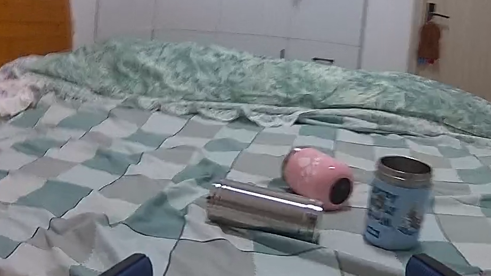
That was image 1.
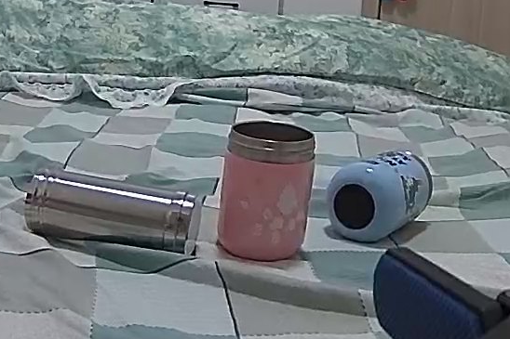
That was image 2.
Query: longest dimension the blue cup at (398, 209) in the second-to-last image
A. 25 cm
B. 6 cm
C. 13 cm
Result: C
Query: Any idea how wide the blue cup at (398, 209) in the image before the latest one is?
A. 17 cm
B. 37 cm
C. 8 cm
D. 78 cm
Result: C
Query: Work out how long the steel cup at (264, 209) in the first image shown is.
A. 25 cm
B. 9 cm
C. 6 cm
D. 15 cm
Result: D
